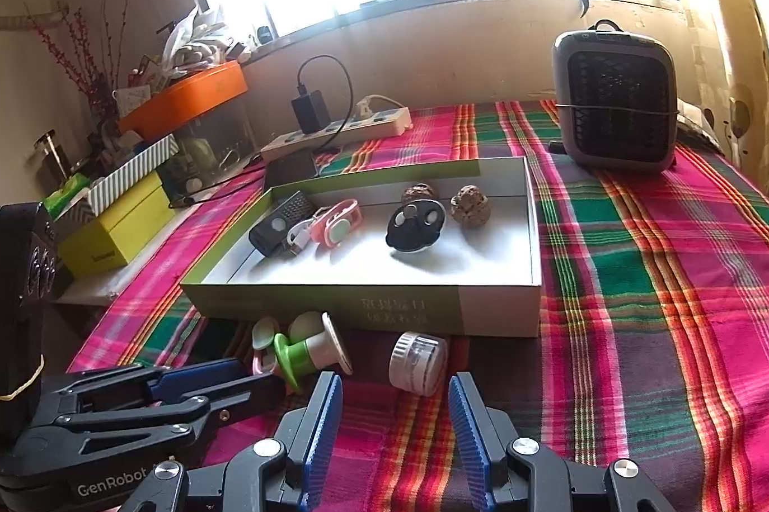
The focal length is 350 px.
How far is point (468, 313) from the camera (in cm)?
16.1
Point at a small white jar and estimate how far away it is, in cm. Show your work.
Position in the image: (418, 363)
Edges: (410, 393), (425, 334)
Apparent span = sqrt((425 - 410)^2 + (393 - 334)^2) = 61 px
Physical span: about 2.7 cm
Distance from the camera = focal length * physical span / apparent span = 350 * 2.7 / 61 = 15.5 cm
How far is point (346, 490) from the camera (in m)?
0.130
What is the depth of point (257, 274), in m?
0.268
